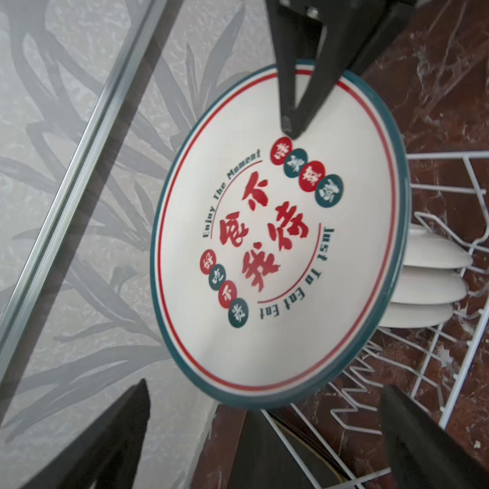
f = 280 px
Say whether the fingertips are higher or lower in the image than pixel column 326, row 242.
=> lower
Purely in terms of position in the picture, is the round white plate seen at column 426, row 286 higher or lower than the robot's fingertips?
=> higher
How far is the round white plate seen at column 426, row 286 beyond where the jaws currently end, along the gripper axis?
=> 129 millimetres
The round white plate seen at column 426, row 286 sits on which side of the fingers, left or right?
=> right
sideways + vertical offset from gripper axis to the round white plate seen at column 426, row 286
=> right by 139 millimetres; down by 46 millimetres
